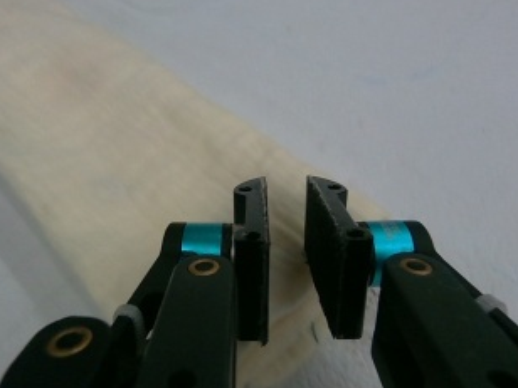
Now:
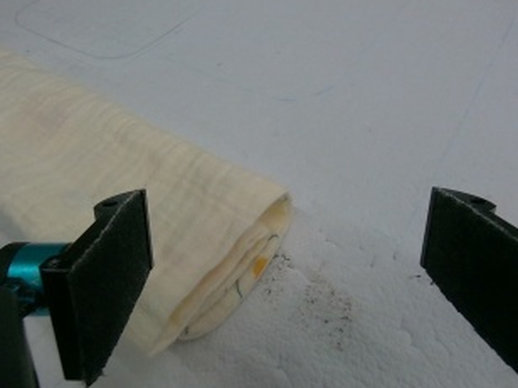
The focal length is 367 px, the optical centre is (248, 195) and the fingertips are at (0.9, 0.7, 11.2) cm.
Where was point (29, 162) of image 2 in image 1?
[58, 134]
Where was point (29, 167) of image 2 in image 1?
[58, 141]
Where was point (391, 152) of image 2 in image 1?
[512, 162]
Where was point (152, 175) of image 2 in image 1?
[206, 170]
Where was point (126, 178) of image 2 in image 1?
[174, 170]
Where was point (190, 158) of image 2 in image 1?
[259, 155]
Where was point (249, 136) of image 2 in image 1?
[326, 124]
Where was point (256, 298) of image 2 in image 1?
[334, 347]
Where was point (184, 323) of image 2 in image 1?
[247, 377]
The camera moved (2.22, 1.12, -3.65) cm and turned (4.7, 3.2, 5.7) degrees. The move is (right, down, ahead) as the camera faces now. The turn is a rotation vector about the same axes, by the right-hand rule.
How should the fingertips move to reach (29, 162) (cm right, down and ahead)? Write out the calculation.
Match in image 1: (58, 134)
Lens distortion: small
Corrected for the turn = (58, 134) rotated by (-4.7, -3.2, -5.7) degrees = (29, 184)
Shift in y = 184 - 162 = 22 px
Pixels from centre = 184 - 195 = -11 px
Depth = (focal length * move down - pixels from centre * move ahead) / shift = (367 * 1.12 - (-11) * (-3.65)) / 22 = (411.04 - 40.15) / 22 = 370.89 / 22 = 16.9 cm
Right of the camera = (x - centre x) * depth / focal length = (29 - 248) * 16.9 / 367 = -10.1 cm
Down from the camera = (y - centre y) * depth / focal length = (162 - 195) * 16.9 / 367 = -1.5 cm
From the fingertips = (right, down, depth) - fingertips = (-10.1, -1.5, 16.9) - (0.9, 0.7, 11.2) = (-11.0, -2.2, 5.7) cm
Between the fingers? no
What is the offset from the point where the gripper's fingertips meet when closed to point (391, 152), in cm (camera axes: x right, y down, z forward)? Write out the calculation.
Match in image 1: (512, 162)
Lens distortion: small
Corrected for the turn = (512, 162) rotated by (-4.7, -3.2, -5.7) degrees = (478, 169)
Shift in x = 478 - 391 = 87 px
Pixels from centre = 478 - 248 = 230 px
Depth = (focal length * move right - pixels from centre * move ahead) / shift = (367 * 2.22 - 230 * (-3.65)) / 87 = (814.74 - (-839.5)) / 87 = 1654.24 / 87 = 19.0 cm
Right of the camera = (x - centre x) * depth / focal length = (391 - 248) * 19.0 / 367 = 7.4 cm
Down from the camera = (y - centre y) * depth / focal length = (152 - 195) * 19.0 / 367 = -2.2 cm
From the fingertips = (right, down, depth) - fingertips = (7.4, -2.2, 19.0) - (0.9, 0.7, 11.2) = (6.5, -2.9, 7.8) cm
Between the fingers? no
